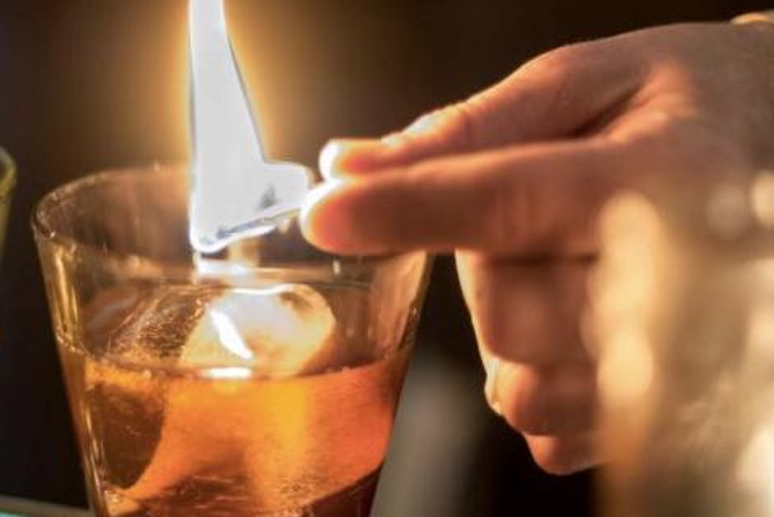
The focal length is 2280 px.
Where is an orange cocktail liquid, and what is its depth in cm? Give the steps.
Position in the image: (235, 455)
Opposite edges: (82, 452), (382, 459)
Size in the image = √((382 - 82)² + (459 - 452)²) = 300 px
Real size ≈ 6.6 cm
Distance = focal length × real size / size in the image = 2280 × 6.6 / 300 = 50.2 cm
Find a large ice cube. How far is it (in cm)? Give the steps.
Position in the image: (228, 330)
Opposite edges: (113, 333), (334, 326)
Size in the image = √((334 - 113)² + (333 - 326)²) = 221 px
Real size ≈ 4.8 cm
Distance = focal length × real size / size in the image = 2280 × 4.8 / 221 = 49.5 cm
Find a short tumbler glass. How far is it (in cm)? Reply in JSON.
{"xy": [224, 382], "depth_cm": 48.7}
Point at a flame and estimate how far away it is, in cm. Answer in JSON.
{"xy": [224, 97], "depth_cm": 55.1}
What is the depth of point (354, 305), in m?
0.497
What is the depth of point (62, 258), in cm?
50.6
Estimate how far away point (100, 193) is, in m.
0.550
